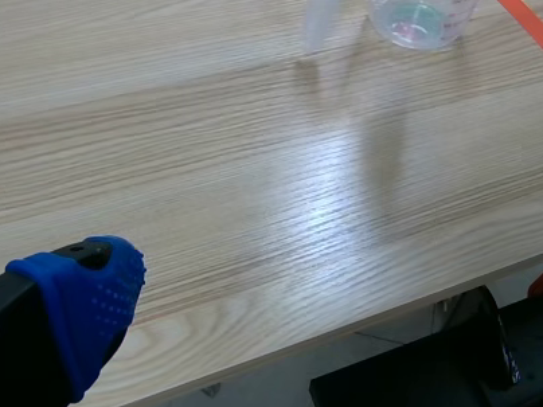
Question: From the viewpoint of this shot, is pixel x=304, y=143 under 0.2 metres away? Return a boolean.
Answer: false

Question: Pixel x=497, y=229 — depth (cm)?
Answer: 30.0

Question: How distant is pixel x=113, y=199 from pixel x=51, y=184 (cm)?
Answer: 3.8

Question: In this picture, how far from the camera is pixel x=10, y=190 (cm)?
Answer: 31.4

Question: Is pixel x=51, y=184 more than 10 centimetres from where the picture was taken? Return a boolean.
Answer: true

